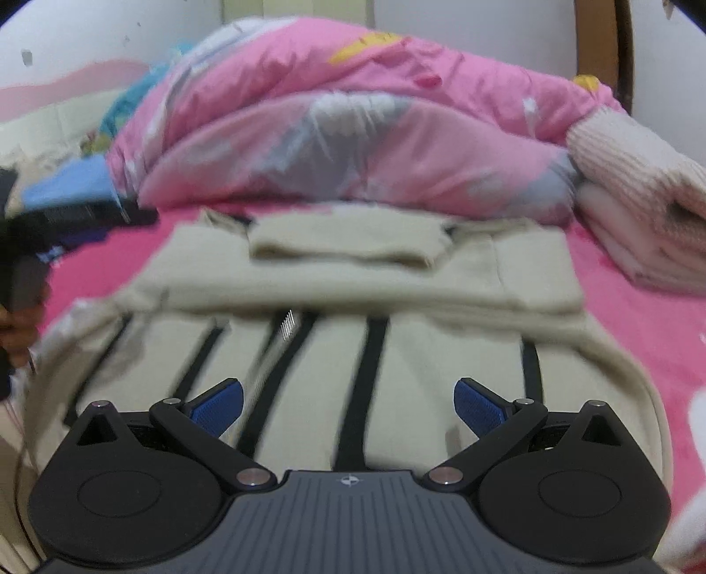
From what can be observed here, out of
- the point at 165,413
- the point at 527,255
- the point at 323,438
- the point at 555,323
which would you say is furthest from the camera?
the point at 527,255

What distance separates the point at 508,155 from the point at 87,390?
52.2 centimetres

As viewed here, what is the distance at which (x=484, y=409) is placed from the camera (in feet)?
0.340

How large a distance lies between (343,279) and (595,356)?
0.641 ft

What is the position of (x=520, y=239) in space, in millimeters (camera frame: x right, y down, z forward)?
(176, -67, 307)

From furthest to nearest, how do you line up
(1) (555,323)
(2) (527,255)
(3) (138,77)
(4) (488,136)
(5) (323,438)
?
(3) (138,77) → (4) (488,136) → (2) (527,255) → (1) (555,323) → (5) (323,438)

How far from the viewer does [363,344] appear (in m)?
0.213

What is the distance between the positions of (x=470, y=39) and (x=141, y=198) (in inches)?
97.88

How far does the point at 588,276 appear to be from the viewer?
297mm

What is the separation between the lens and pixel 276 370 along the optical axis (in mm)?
201

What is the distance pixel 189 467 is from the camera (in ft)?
0.190

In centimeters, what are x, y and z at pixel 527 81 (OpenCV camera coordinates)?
(33.6, -42.2, 45.3)

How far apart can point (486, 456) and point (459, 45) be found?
2717 millimetres

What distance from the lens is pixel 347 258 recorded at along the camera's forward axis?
12.03 inches

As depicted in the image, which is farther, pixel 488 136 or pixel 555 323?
pixel 488 136

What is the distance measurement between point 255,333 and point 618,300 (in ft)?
1.137

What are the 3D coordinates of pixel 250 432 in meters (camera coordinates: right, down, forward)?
(-0.055, 0.071, 0.168)

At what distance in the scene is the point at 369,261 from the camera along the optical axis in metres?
0.301

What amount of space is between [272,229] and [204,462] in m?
0.296

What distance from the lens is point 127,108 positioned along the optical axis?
654 mm

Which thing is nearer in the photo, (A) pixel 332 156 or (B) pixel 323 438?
(B) pixel 323 438

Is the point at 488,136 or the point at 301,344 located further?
the point at 488,136

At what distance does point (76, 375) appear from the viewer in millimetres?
200
